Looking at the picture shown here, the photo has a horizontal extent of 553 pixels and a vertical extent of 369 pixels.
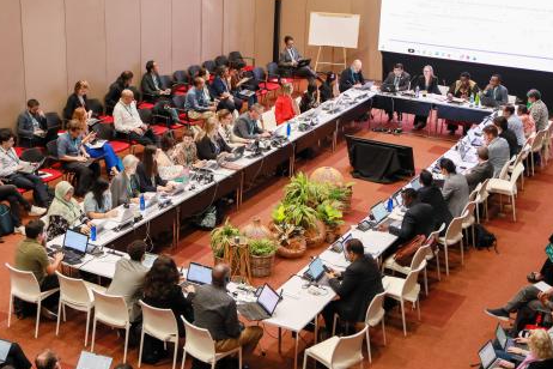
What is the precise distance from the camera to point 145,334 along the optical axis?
7.77 meters

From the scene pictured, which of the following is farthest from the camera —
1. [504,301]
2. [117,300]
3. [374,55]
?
[374,55]

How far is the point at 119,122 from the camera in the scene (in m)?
12.7

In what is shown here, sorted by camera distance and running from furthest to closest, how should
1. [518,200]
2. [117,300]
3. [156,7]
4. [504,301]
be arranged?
[156,7] → [518,200] → [504,301] → [117,300]

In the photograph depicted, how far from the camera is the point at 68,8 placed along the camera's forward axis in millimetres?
13063

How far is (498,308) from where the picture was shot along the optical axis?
888 cm

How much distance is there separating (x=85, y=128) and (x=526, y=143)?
6834 millimetres

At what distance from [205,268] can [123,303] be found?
0.90m

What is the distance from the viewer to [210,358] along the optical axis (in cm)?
721

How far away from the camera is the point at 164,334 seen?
7.52 metres

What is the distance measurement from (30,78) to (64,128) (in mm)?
1022

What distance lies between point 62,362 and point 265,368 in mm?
1949

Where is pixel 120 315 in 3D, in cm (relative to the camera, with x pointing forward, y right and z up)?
(771, -150, -126)

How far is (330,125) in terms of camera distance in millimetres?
14030

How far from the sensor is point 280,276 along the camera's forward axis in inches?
381

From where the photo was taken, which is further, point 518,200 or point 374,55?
point 374,55

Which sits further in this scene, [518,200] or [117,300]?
[518,200]

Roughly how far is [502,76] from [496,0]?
157cm

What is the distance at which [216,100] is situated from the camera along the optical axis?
1491cm

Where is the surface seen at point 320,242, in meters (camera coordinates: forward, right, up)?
(10.54, 0.57, -0.75)

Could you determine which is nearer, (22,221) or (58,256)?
(58,256)

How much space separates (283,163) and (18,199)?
173 inches

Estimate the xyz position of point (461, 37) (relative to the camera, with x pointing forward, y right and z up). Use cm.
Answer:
(1726, 391, 310)
